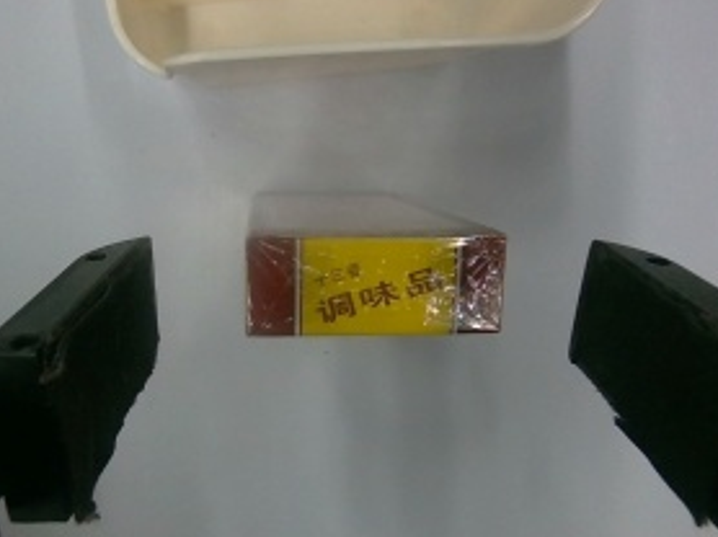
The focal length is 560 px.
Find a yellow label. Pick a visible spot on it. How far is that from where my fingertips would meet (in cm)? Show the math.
Where the fingertips would meet: pixel (353, 280), depth ~ 11.2 cm
Yellow label: pixel (375, 282), depth ~ 12.5 cm
Forward = object depth - fingertip depth = 12.5 - 11.2 = 1.3 cm
Right of the fingertips ~ 0.6 cm
Down from the fingertips ~ 0.1 cm
Total distance = sqrt(forward**2 + right**2 + down**2) = sqrt(1.3**2 + 0.6**2 + 0.1**2) = 1.4 cm
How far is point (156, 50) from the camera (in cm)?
20.4
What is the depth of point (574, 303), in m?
0.263
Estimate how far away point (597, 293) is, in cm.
9.4
